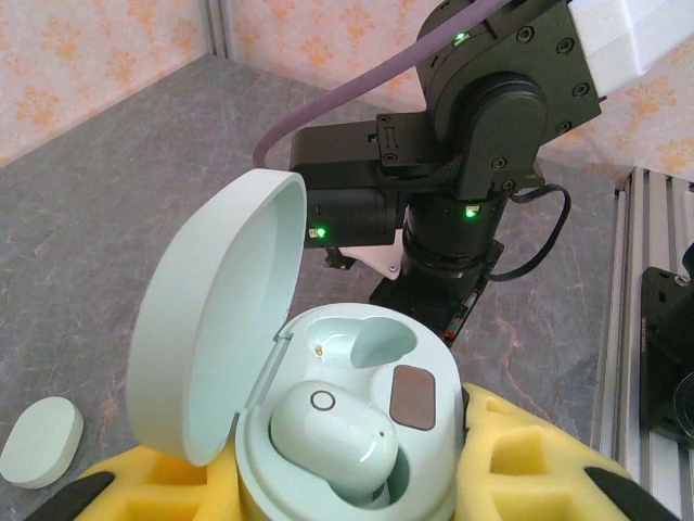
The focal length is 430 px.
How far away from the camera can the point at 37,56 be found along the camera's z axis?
0.53m

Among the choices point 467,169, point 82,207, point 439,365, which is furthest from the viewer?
point 82,207

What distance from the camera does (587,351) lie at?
0.41 metres

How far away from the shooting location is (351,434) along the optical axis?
65 millimetres

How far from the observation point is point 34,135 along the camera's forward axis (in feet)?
1.83

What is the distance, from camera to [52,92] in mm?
561

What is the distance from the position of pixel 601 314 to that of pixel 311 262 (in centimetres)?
30.5

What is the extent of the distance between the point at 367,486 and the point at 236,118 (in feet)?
2.09

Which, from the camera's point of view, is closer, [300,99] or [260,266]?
[260,266]

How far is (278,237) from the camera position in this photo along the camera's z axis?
0.318 feet

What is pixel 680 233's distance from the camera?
52.3cm

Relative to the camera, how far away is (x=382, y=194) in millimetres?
232

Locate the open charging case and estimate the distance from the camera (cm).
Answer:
[222,315], 8.0 cm

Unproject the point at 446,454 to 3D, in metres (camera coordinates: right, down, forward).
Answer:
(0.017, 0.032, 0.071)

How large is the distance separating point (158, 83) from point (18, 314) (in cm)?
44.8

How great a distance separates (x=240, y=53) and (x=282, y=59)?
0.310ft

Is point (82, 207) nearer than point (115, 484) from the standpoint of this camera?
No

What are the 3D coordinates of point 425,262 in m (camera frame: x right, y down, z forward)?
(0.054, 0.000, 0.277)
